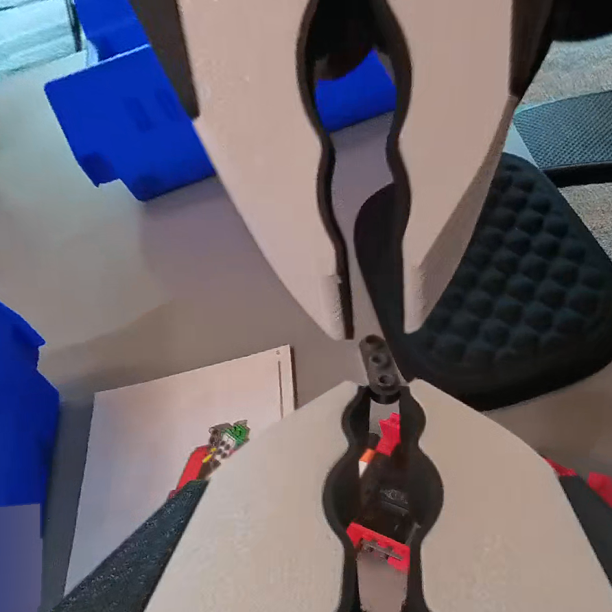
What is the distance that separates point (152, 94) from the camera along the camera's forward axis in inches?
17.13

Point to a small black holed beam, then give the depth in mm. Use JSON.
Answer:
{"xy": [379, 362], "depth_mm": 136}

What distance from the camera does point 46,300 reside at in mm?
449

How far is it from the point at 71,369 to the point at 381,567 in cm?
25.3

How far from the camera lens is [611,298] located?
267 millimetres

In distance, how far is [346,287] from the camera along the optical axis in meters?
0.131

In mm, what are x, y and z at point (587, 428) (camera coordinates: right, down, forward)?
(135, 59, 242)

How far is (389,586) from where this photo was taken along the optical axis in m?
0.222

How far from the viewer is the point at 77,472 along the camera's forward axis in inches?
12.82

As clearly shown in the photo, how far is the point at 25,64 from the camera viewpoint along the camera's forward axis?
289.1 centimetres

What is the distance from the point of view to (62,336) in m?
0.413

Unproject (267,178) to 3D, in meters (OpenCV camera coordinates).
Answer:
(-0.007, -0.025, 0.127)

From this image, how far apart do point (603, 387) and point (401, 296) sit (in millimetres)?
177
